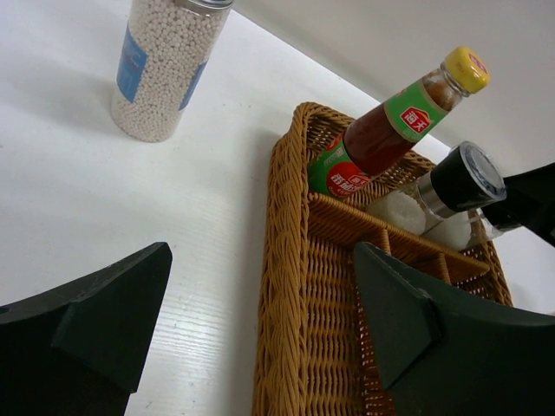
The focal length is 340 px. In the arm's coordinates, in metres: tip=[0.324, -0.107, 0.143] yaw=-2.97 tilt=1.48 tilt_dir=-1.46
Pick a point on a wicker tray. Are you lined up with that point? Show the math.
Wicker tray: at (277, 259)
Going straight down, the gripper lands at: (169, 321)
Offset right in the picture ≈ 0.074 m
Offset up in the picture ≈ 0.055 m
Picture right, in the arm's axes = (cos(yaw), sin(yaw)) = (cos(-2.97), sin(-2.97)) = (-0.985, -0.171)
Picture up, in the arm's axes = (-sin(yaw), cos(yaw)) = (0.171, -0.985)
Move = offset right · picture right + offset up · picture up = 0.074 · (-0.985, -0.171) + 0.055 · (0.171, -0.985) = (-0.063, -0.067) m
New position = tip + move = (0.324, -0.107) + (-0.063, -0.067) = (0.261, -0.174) m
Distance to move = √((-0.063)² + (-0.067)²) = 0.092 m
Lined up (within 0.02 m)? 0.092 ≥ 0.02, so no
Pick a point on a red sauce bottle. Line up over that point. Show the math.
Red sauce bottle: at (381, 131)
Going straight down, the gripper lands at: (169, 321)
Offset right in the picture ≈ 0.108 m
Offset up in the picture ≈ 0.133 m
Picture right, in the arm's axes = (cos(yaw), sin(yaw)) = (cos(-2.97), sin(-2.97)) = (-0.985, -0.171)
Picture up, in the arm's axes = (-sin(yaw), cos(yaw)) = (0.171, -0.985)
Move = offset right · picture right + offset up · picture up = 0.108 · (-0.985, -0.171) + 0.133 · (0.171, -0.985) = (-0.084, -0.149) m
New position = tip + move = (0.324, -0.107) + (-0.084, -0.149) = (0.240, -0.256) m
Distance to move = √((-0.084)² + (-0.149)²) = 0.171 m
Lined up before moving (within 0.02 m)? 0.171 ≥ 0.02, so no
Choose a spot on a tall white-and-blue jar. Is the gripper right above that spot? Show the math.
Tall white-and-blue jar: at (166, 69)
Going straight down, the gripper lands at: (169, 321)
Offset right in the picture ≈ -0.054 m
Offset up in the picture ≈ 0.146 m
Picture right, in the arm's axes = (cos(yaw), sin(yaw)) = (cos(-2.97), sin(-2.97)) = (-0.985, -0.171)
Picture up, in the arm's axes = (-sin(yaw), cos(yaw)) = (0.171, -0.985)
Move = offset right · picture right + offset up · picture up = -0.054 · (-0.985, -0.171) + 0.146 · (0.171, -0.985) = (0.078, -0.135) m
New position = tip + move = (0.324, -0.107) + (0.078, -0.135) = (0.402, -0.242) m
Distance to move = √(0.078² + (-0.135)²) = 0.156 m
Lined up (within 0.02 m)? 0.156 ≥ 0.02, so no
